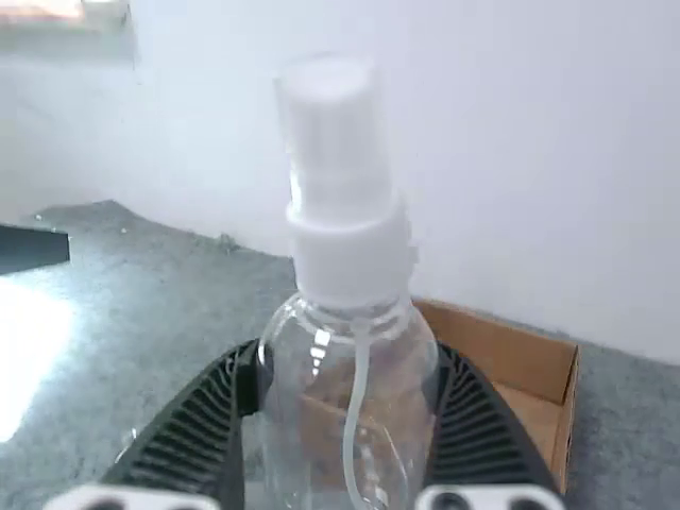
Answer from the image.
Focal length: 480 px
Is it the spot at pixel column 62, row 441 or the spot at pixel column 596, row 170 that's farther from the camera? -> The spot at pixel column 596, row 170
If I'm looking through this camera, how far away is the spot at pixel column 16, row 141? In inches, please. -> About 31.4 inches
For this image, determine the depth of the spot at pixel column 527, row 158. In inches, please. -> About 17.3 inches
